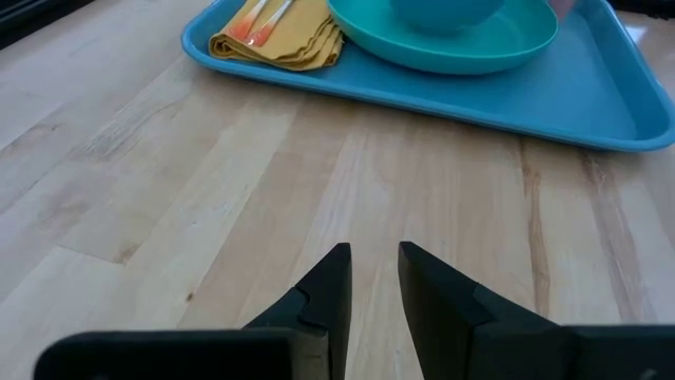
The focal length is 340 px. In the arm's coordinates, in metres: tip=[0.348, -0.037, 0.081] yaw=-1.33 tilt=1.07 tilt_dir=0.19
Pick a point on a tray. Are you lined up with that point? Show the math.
Tray: pixel (582, 98)
Where the gripper would land if lowered vertically: (341, 346)
Gap right in the picture ≈ 0.231 m
Gap up in the picture ≈ 0.228 m
Picture right, in the arm's axes = (cos(yaw), sin(yaw)) = (cos(-1.33), sin(-1.33)) = (0.238, -0.971)
Picture up, in the arm's axes = (-sin(yaw), cos(yaw)) = (0.971, 0.238)
Move = gap right * picture right + gap up * picture up = 0.231 * (0.238, -0.971) + 0.228 * (0.971, 0.238) = (0.276, -0.170) m
Goal = tip + move = (0.348, -0.037) + (0.276, -0.170) = (0.624, -0.207) m
Length of the move = sqrt(0.276^2 + (-0.170)^2) = 0.324 m
Lined up (within 0.02 m)? 0.324 >= 0.02, so no
